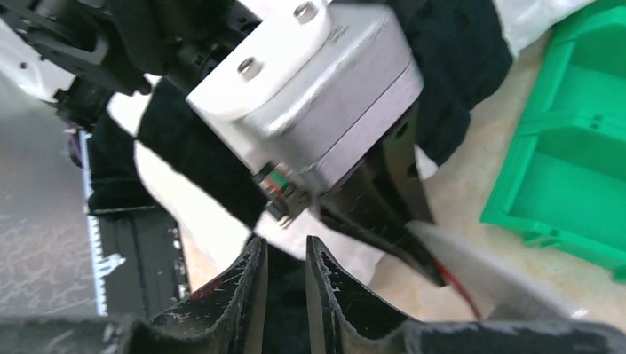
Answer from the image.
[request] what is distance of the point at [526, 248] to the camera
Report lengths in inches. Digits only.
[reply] 16.8
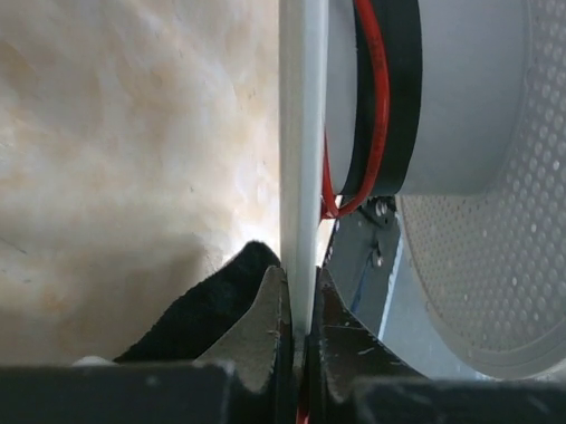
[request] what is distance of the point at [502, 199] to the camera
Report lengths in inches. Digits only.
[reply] 6.3
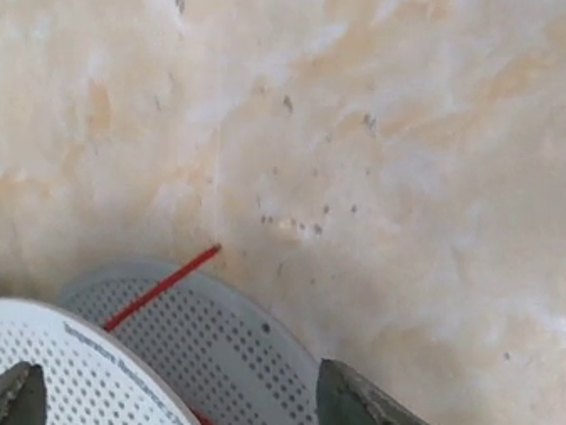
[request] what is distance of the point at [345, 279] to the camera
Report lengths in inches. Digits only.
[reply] 9.6
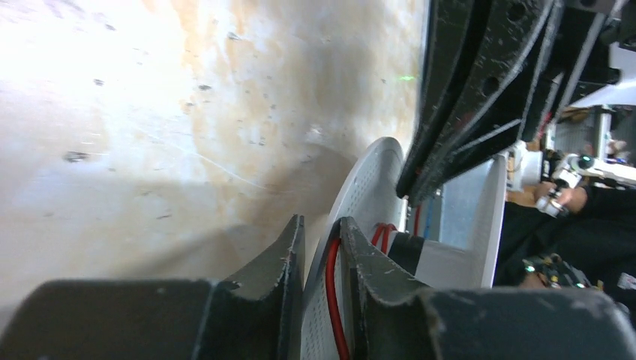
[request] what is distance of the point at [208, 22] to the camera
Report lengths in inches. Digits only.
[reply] 5.4
